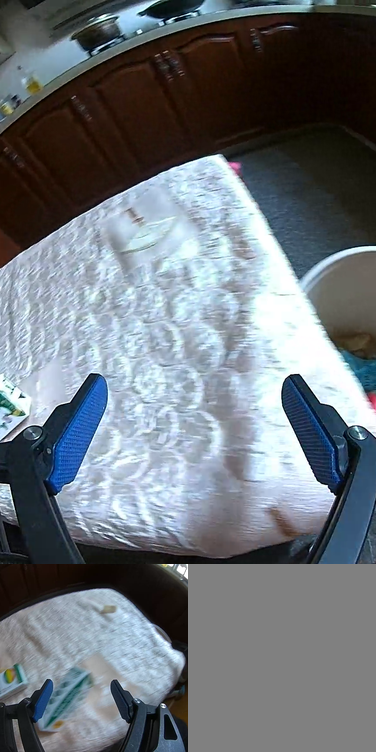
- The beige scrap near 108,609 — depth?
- The beige scrap near 108,609 has a depth from the camera of 0.301 meters.
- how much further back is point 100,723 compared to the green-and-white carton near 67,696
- Relative to the camera, point 100,723 is deeper than the green-and-white carton near 67,696 by 0.028 meters.
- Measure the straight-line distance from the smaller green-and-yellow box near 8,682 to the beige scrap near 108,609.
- As the crow flies, the smaller green-and-yellow box near 8,682 to the beige scrap near 108,609 is 0.349 meters.
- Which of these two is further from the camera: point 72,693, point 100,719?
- Measured from the camera, the farther of point 72,693 and point 100,719 is point 100,719.
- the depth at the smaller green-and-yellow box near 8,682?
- The camera sees the smaller green-and-yellow box near 8,682 at a depth of 0.139 meters.
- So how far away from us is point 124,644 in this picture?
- Along the camera's viewing axis, point 124,644 is 0.253 meters out.
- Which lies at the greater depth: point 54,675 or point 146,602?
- Depth comparison of point 54,675 and point 146,602: the farther is point 146,602.
